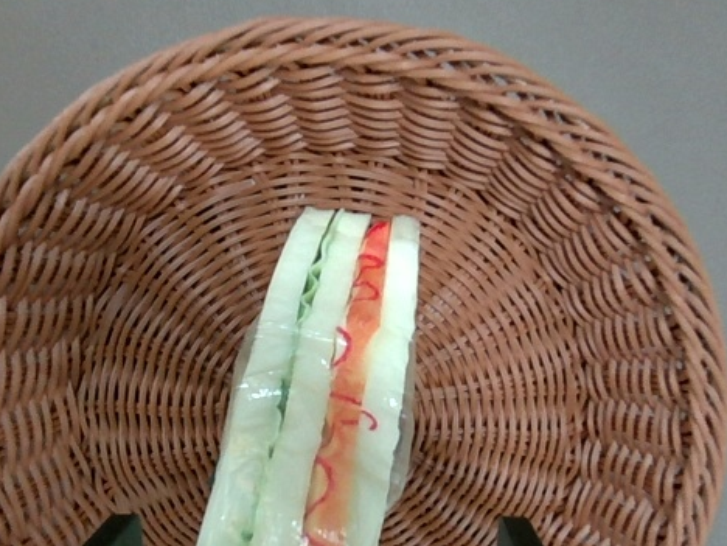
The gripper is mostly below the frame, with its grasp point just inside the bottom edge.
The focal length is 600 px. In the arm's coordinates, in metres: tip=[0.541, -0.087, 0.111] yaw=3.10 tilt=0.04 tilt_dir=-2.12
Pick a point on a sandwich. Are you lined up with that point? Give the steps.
Sandwich: pixel (317, 450)
Where the gripper would land: (324, 526)
Error right in the image ≈ -0.002 m
Error up in the image ≈ 0.019 m
Image right, in the arm's axes = (cos(yaw), sin(yaw)) = (cos(3.10), sin(3.10)) = (-0.999, 0.042)
Image up, in the arm's axes = (-sin(yaw), cos(yaw)) = (-0.042, -0.999)
Move = error right * image right + error up * image up = -0.002 * (-0.999, 0.042) + 0.019 * (-0.042, -0.999) = (0.001, -0.019) m
Goal = tip + move = (0.541, -0.087) + (0.001, -0.019) = (0.542, -0.106) m
Distance to move = sqrt(0.001^2 + (-0.019)^2) = 0.019 m
Lined up (within 0.02 m)? 0.019 < 0.02, so yes
